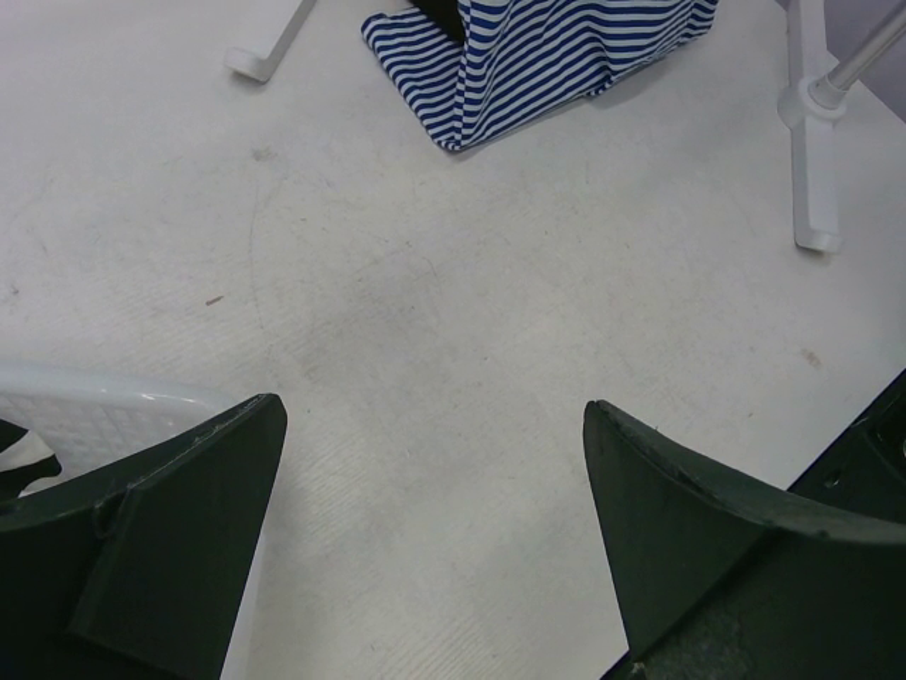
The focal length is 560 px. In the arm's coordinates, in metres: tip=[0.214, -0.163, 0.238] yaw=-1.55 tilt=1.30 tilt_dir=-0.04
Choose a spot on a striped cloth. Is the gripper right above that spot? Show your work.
Striped cloth: pixel (532, 55)
Spot straight below the gripper: (376, 512)
Error right in the picture ≈ 0.101 m
Error up in the picture ≈ 0.355 m
Picture right, in the arm's axes = (cos(yaw), sin(yaw)) = (cos(-1.55), sin(-1.55)) = (0.021, -1.000)
Picture up, in the arm's axes = (-sin(yaw), cos(yaw)) = (1.000, 0.021)
Move = error right * picture right + error up * picture up = 0.101 * (0.021, -1.000) + 0.355 * (1.000, 0.021) = (0.357, -0.094) m
Goal = tip + move = (0.214, -0.163) + (0.357, -0.094) = (0.571, -0.257) m
Length of the move = sqrt(0.357^2 + (-0.094)^2) = 0.369 m
Lined up (within 0.02 m)? 0.369 >= 0.02, so no
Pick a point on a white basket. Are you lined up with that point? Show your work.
White basket: pixel (95, 418)
Spot straight below the gripper: (376, 512)
Error right in the picture ≈ -0.146 m
Error up in the picture ≈ 0.031 m
Picture right, in the arm's axes = (cos(yaw), sin(yaw)) = (cos(-1.55), sin(-1.55)) = (0.021, -1.000)
Picture up, in the arm's axes = (-sin(yaw), cos(yaw)) = (1.000, 0.021)
Move = error right * picture right + error up * picture up = -0.146 * (0.021, -1.000) + 0.031 * (1.000, 0.021) = (0.028, 0.147) m
Goal = tip + move = (0.214, -0.163) + (0.028, 0.147) = (0.242, -0.016) m
Length of the move = sqrt(0.028^2 + 0.147^2) = 0.150 m
Lined up (within 0.02 m)? 0.150 >= 0.02, so no
